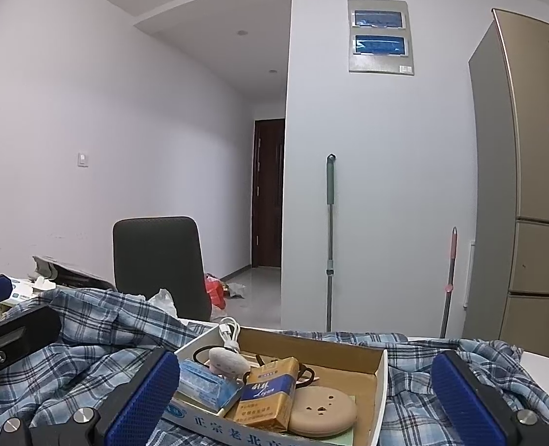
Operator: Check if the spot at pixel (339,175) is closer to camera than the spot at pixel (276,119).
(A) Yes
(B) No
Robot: (A)
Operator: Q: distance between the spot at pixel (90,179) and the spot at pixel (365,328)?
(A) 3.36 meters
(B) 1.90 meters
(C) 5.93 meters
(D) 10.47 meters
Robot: (B)
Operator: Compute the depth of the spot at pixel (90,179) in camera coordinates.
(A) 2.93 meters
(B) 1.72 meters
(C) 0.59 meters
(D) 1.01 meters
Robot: (B)
